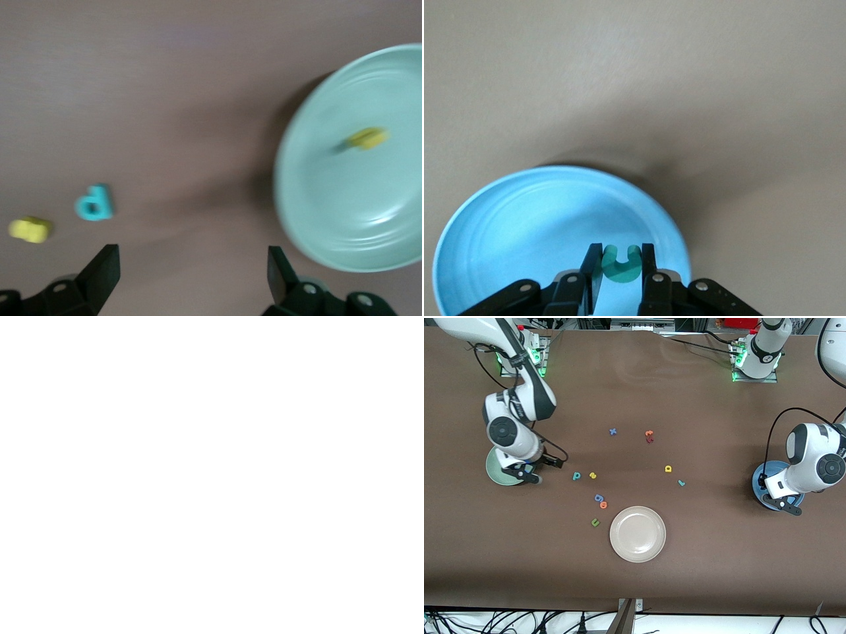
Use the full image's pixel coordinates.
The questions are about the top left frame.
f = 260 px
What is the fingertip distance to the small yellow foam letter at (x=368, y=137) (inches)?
~7 inches

